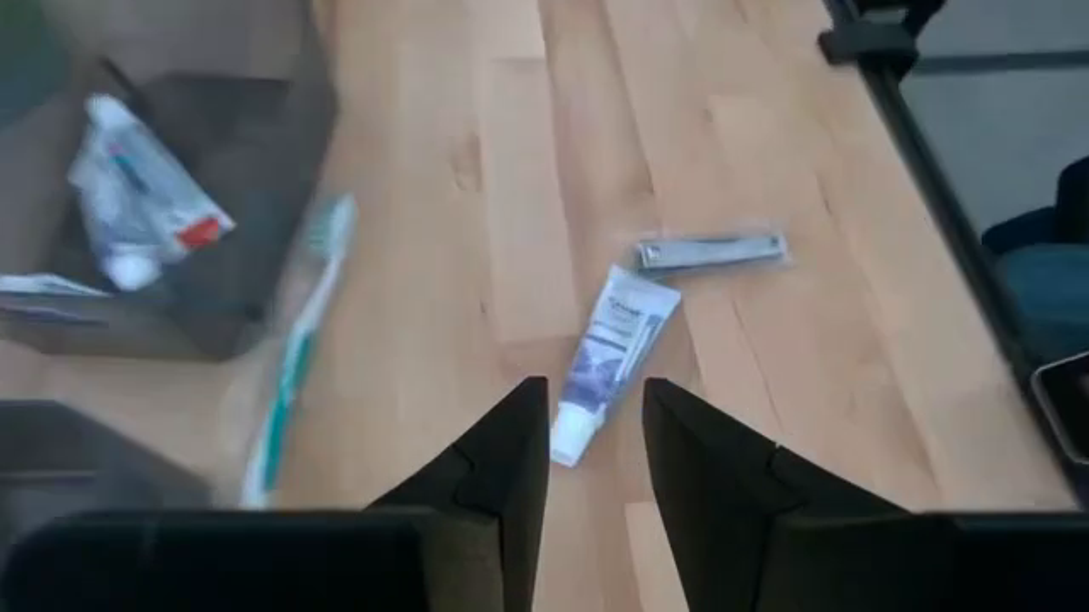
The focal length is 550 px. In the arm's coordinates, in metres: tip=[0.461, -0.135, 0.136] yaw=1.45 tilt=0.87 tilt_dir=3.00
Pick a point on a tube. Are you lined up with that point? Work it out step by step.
Tube: at (637, 303)
Spot straight below the gripper: (568, 521)
Gap right in the image ≈ 0.035 m
Gap up in the image ≈ 0.097 m
Image right, in the arm's axes = (cos(yaw), sin(yaw)) = (cos(1.45), sin(1.45)) = (0.121, 0.993)
Image up, in the arm's axes = (-sin(yaw), cos(yaw)) = (-0.993, 0.121)
Move = gap right × image right + gap up × image up = 0.035 × (0.121, 0.993) + 0.097 × (-0.993, 0.121) = (-0.092, 0.046) m
New position = tip + move = (0.461, -0.135) + (-0.092, 0.046) = (0.369, -0.089) m
Distance to move = √((-0.092)² + 0.046²) = 0.103 m
Lined up (within 0.02 m)? 0.103 ≥ 0.02, so no
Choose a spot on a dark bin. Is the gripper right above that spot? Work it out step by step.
Dark bin: at (213, 67)
Spot straight below the gripper: (568, 521)
Gap right in the image ≈ -0.205 m
Gap up in the image ≈ 0.247 m
Image right, in the arm's axes = (cos(yaw), sin(yaw)) = (cos(1.45), sin(1.45)) = (0.121, 0.993)
Image up, in the arm's axes = (-sin(yaw), cos(yaw)) = (-0.993, 0.121)
Move = gap right × image right + gap up × image up = -0.205 × (0.121, 0.993) + 0.247 × (-0.993, 0.121) = (-0.270, -0.174) m
New position = tip + move = (0.461, -0.135) + (-0.270, -0.174) = (0.191, -0.309) m
Distance to move = √((-0.270)² + (-0.174)²) = 0.321 m
Lined up (within 0.02 m)? 0.321 ≥ 0.02, so no
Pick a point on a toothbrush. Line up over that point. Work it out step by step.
Toothbrush: at (330, 232)
Spot straight below the gripper: (568, 521)
Gap right in the image ≈ -0.117 m
Gap up in the image ≈ 0.133 m
Image right, in the arm's axes = (cos(yaw), sin(yaw)) = (cos(1.45), sin(1.45)) = (0.121, 0.993)
Image up, in the arm's axes = (-sin(yaw), cos(yaw)) = (-0.993, 0.121)
Move = gap right × image right + gap up × image up = -0.117 × (0.121, 0.993) + 0.133 × (-0.993, 0.121) = (-0.146, -0.100) m
New position = tip + move = (0.461, -0.135) + (-0.146, -0.100) = (0.315, -0.235) m
Distance to move = √((-0.146)² + (-0.100)²) = 0.177 m
Lined up before moving (within 0.02 m)? 0.177 ≥ 0.02, so no
